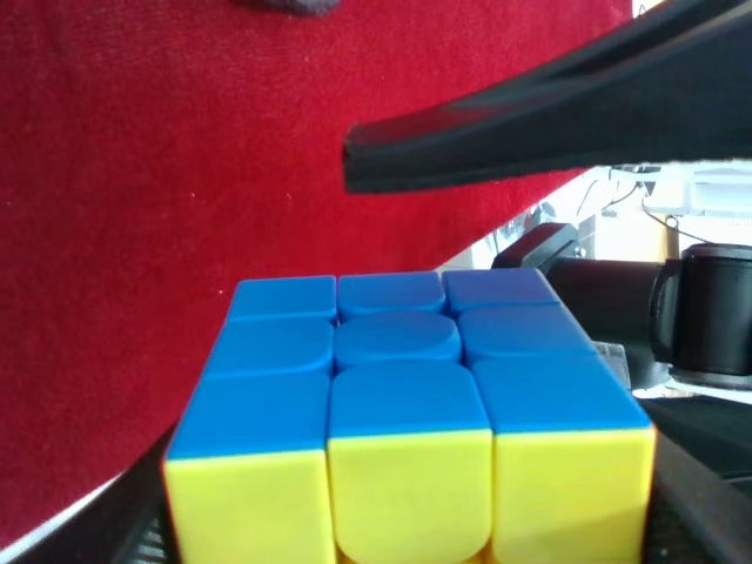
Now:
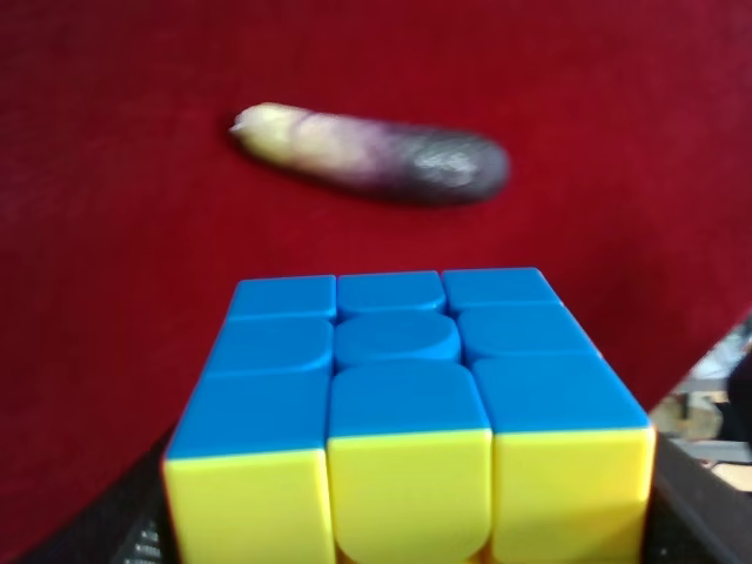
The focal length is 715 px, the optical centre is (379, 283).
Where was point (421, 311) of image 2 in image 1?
moved
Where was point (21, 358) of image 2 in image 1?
out of view
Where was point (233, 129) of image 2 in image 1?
out of view
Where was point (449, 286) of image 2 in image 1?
moved
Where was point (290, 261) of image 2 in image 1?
[71, 18]
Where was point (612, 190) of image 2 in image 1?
[439, 52]
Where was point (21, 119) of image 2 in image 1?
out of view
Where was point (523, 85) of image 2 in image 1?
out of view
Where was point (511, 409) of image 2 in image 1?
on the gripper
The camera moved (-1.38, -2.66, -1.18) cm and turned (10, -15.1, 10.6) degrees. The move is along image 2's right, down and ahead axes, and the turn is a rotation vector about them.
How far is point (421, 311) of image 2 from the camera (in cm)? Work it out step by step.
In image 1: it moved, so can't triangulate
Depth ≈ 10.1 cm
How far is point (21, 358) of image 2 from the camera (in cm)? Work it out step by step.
In image 1: out of view, so can't triangulate
Depth ≈ 28.8 cm
